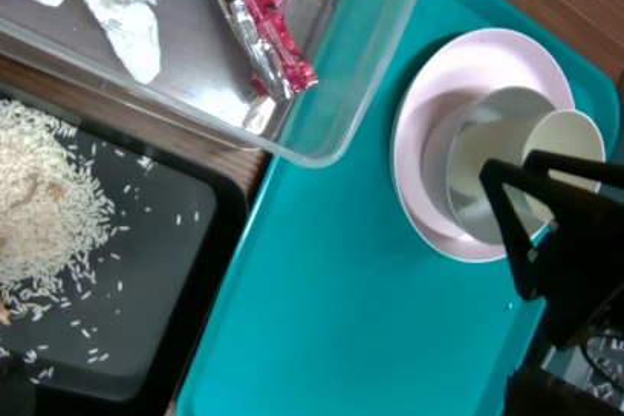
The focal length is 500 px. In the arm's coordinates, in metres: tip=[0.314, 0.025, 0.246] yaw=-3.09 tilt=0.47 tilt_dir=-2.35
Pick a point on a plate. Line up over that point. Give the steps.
Plate: pixel (491, 60)
Spot straight below the gripper: (136, 208)
Error right in the image ≈ 0.279 m
Error up in the image ≈ 0.110 m
Image right, in the arm's axes = (cos(yaw), sin(yaw)) = (cos(-3.09), sin(-3.09)) = (-0.999, -0.052)
Image up, in the arm's axes = (-sin(yaw), cos(yaw)) = (0.052, -0.999)
Move = error right × image right + error up × image up = 0.279 × (-0.999, -0.052) + 0.110 × (0.052, -0.999) = (-0.273, -0.124) m
Goal = tip + move = (0.314, 0.025) + (-0.273, -0.124) = (0.041, -0.099) m
Length of the move = √((-0.273)² + (-0.124)²) = 0.300 m
Lined up already (within 0.02 m)? 0.300 ≥ 0.02, so no
